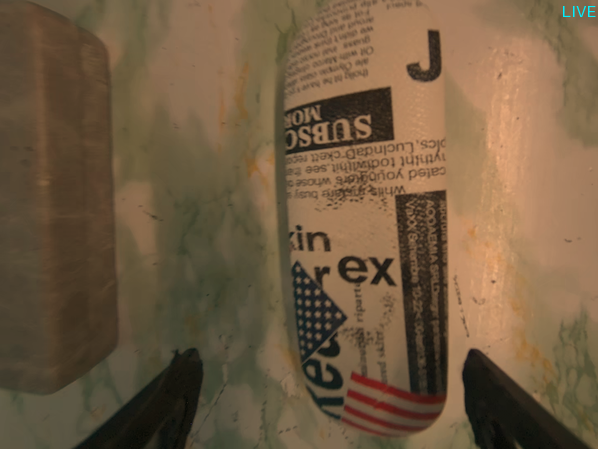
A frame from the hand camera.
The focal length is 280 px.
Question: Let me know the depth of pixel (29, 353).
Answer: around 14 centimetres

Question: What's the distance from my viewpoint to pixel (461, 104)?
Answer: around 11 centimetres

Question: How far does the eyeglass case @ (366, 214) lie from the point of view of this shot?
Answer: around 9 centimetres

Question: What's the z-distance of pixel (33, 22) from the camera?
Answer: around 12 centimetres

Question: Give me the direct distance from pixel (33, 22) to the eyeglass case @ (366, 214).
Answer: around 15 centimetres

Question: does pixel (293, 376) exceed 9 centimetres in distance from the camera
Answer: yes

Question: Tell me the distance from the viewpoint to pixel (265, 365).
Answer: around 15 centimetres

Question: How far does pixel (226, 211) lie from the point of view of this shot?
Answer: around 14 centimetres

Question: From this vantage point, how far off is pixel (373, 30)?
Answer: around 8 centimetres

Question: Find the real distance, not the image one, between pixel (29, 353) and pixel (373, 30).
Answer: around 19 centimetres

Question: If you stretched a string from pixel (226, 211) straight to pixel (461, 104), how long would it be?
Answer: around 12 centimetres

